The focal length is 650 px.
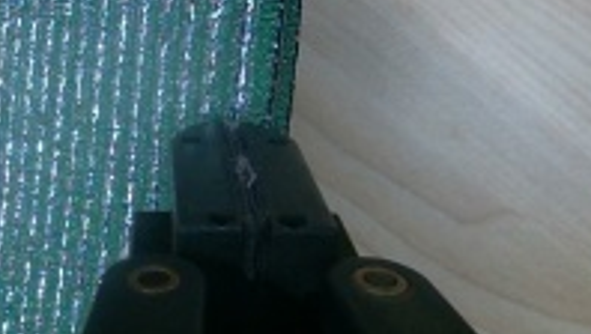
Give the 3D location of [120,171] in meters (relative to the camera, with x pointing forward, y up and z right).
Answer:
(0.142, -0.001, -0.039)

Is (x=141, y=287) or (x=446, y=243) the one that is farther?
(x=446, y=243)

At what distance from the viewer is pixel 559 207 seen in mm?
219

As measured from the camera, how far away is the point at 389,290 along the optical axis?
0.249ft

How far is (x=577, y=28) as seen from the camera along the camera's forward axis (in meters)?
0.219

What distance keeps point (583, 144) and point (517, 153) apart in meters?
0.021

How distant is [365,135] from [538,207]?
0.190 feet

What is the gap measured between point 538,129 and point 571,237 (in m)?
0.035

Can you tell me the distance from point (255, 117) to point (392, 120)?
95 millimetres

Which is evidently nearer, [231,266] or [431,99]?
[231,266]

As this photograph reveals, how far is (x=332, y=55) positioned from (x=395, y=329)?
0.476ft

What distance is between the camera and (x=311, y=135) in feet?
0.667

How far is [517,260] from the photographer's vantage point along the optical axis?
0.712 feet

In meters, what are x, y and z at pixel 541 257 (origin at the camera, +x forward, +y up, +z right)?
(0.218, -0.028, 0.073)

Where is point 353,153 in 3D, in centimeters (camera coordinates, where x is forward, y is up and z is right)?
(20.6, 0.4, 1.7)

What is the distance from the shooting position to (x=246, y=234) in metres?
0.081

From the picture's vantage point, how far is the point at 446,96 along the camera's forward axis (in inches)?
8.32

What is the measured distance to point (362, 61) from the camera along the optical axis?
0.675 ft

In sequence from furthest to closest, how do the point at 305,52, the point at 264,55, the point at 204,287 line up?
the point at 305,52 → the point at 264,55 → the point at 204,287

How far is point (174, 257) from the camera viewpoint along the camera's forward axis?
0.077m

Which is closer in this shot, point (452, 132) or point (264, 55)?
point (264, 55)

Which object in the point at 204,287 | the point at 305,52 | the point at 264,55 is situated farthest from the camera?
the point at 305,52

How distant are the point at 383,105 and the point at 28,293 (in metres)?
0.118
